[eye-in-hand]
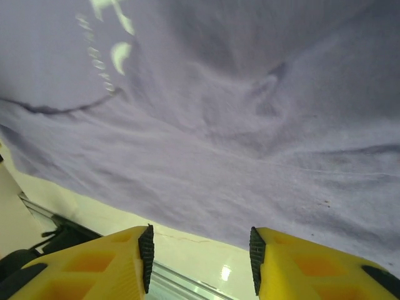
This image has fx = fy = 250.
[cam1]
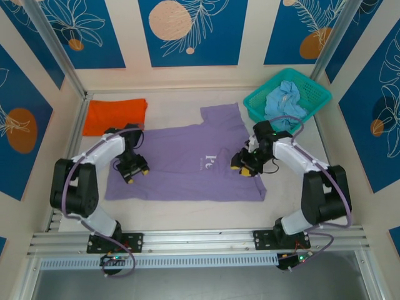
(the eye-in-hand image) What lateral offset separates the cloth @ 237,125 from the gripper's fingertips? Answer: Best guess: 2.2 cm right.
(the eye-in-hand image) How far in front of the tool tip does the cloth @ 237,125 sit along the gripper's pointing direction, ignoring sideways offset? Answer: 7.3 cm.
